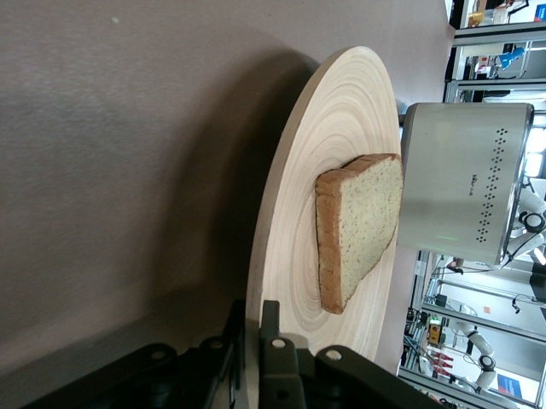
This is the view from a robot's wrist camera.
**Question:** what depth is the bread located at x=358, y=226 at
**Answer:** 9.4 in

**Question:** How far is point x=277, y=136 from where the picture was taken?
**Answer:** 8.2 in

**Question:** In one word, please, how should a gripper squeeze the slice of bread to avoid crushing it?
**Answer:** Gently

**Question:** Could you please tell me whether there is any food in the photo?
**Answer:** Yes, there is some food in view.

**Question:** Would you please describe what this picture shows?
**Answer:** A slice of bread rests on a round wooden plate beside a pale toaster, with a black gripper at the edge and robot arms in the background of a workspace.

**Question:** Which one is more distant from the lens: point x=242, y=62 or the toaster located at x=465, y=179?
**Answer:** the toaster located at x=465, y=179

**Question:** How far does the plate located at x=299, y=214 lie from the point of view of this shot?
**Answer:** 7.5 in

